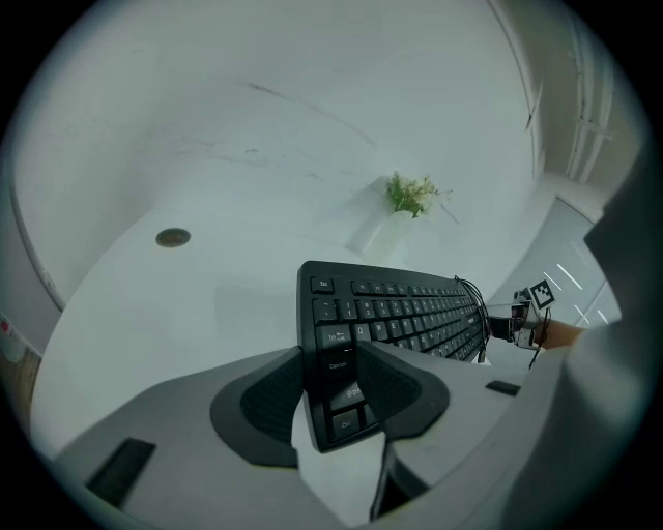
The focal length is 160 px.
Q: depth from camera for the spot at pixel (317, 336)
A: The spot at pixel (317, 336) lies at roughly 10.7 centimeters from the camera.
Q: depth from camera for the keyboard seen at (404, 311)
A: The keyboard seen at (404, 311) lies at roughly 13.8 centimeters from the camera.
Q: depth from camera for the spot at pixel (349, 246)
A: The spot at pixel (349, 246) lies at roughly 54.1 centimeters from the camera.
